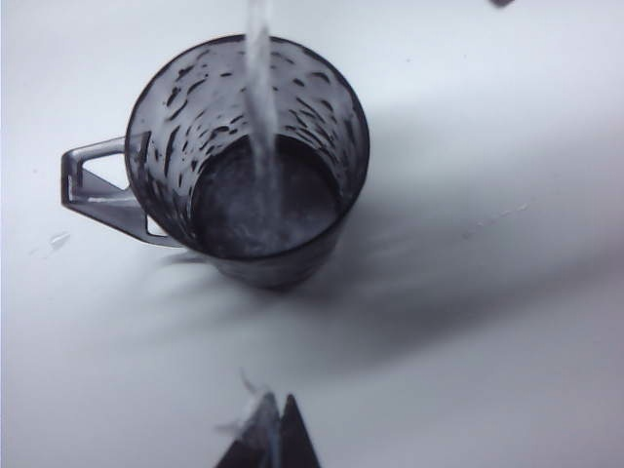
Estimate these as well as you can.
Prompt: Range to the mug near (248, 157)?
[1] 11.4 cm
[2] 22.5 cm
Response: 2

Prompt: The stream near (260, 117) is how far from the camera?
[1] 33.2 cm
[2] 19.6 cm
Response: 2

Prompt: Can you tell me whether point (149, 187) or point (80, 315) is closer to the camera?
[1] point (80, 315)
[2] point (149, 187)
Response: 2

Prompt: What depth does the camera see point (356, 417) at?
[1] 21.4 cm
[2] 14.3 cm
Response: 1

